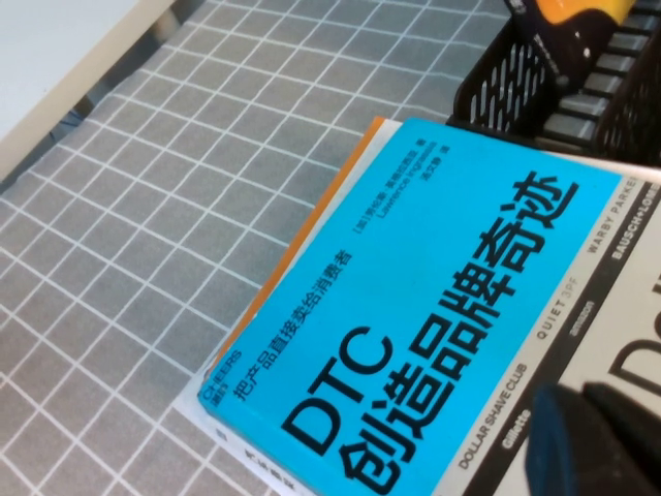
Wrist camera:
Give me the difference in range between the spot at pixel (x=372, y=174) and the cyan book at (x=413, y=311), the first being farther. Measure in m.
0.047
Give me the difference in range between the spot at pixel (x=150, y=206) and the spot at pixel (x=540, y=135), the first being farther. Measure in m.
0.087
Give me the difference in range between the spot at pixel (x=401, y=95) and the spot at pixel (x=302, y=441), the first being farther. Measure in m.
0.280
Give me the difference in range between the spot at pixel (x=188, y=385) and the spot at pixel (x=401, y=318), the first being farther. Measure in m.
0.179
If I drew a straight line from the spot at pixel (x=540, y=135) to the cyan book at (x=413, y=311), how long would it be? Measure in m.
0.258
